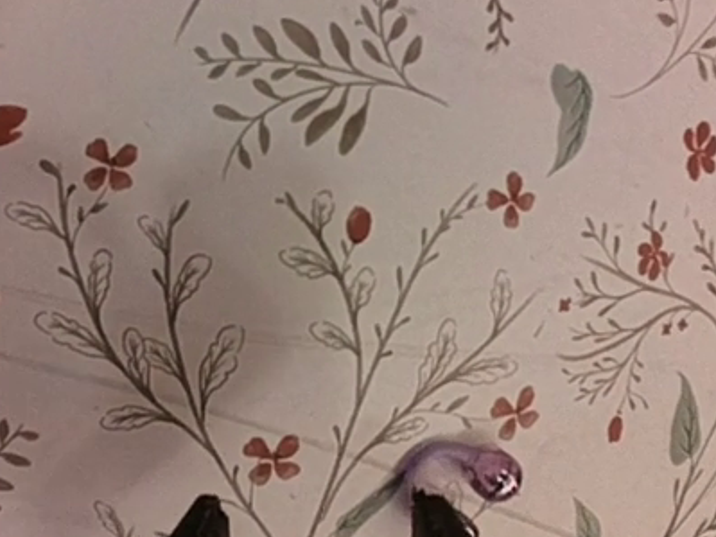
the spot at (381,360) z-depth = 14.1 centimetres
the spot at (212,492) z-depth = 13.6 centimetres
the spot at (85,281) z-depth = 12.2 centimetres
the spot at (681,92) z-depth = 15.5 centimetres
